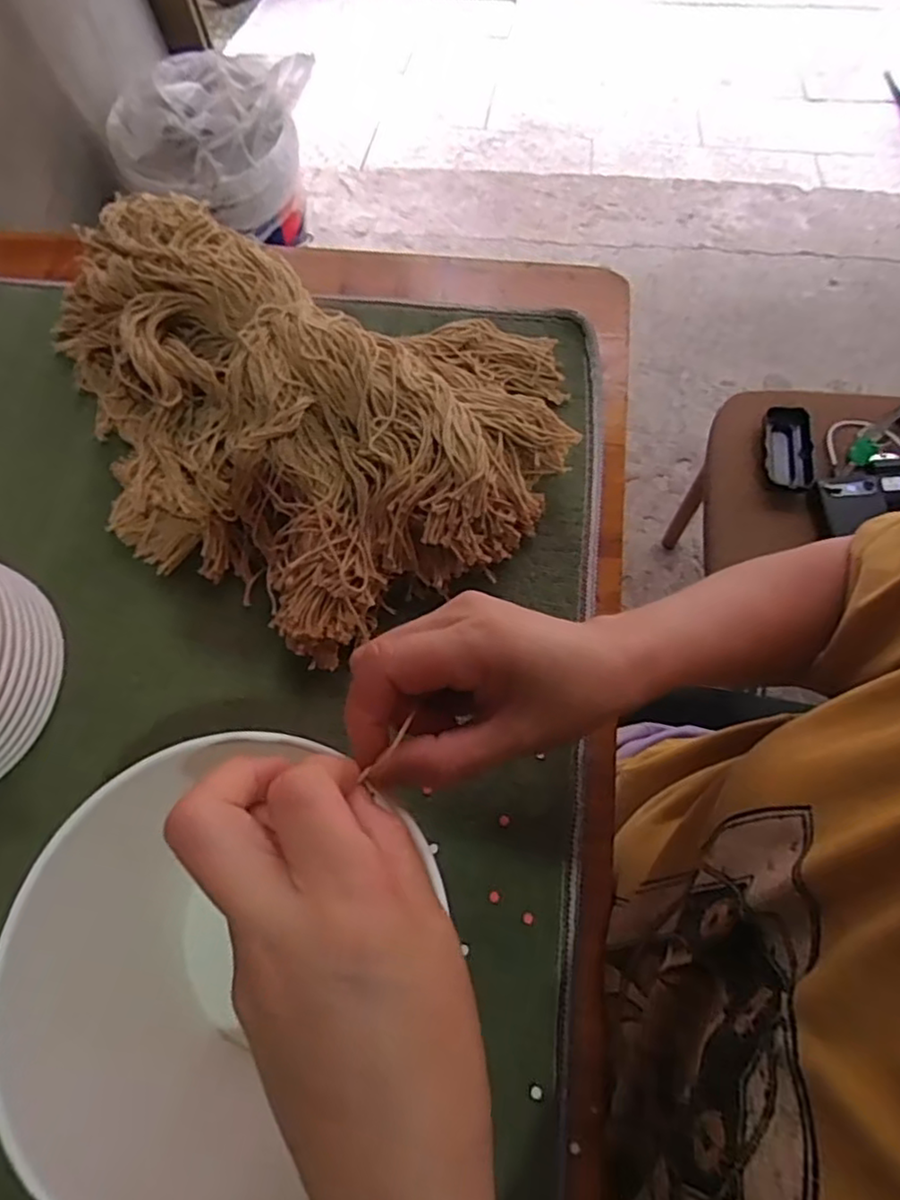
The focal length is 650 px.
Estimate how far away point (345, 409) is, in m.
0.373
